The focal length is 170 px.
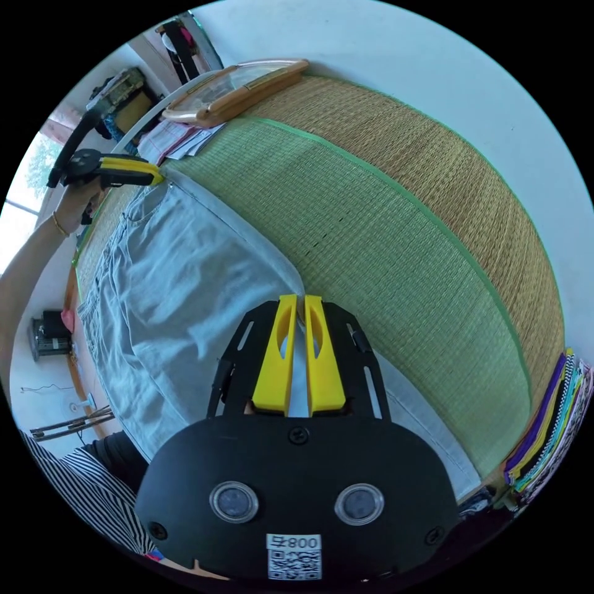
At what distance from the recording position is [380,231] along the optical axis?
0.657 ft
